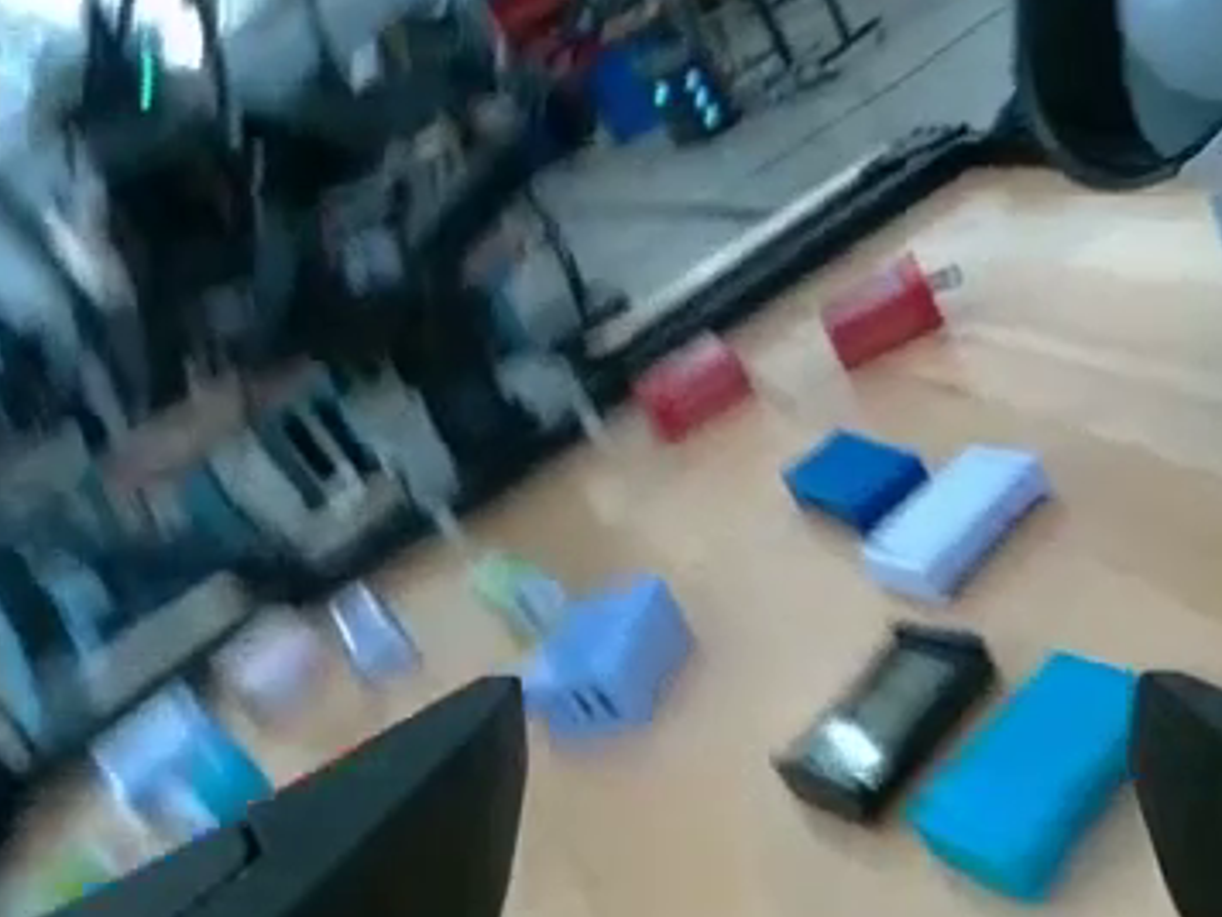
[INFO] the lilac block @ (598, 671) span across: 6.9cm
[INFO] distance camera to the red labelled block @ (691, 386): 60.8cm
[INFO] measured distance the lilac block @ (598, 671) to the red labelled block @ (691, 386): 25.1cm
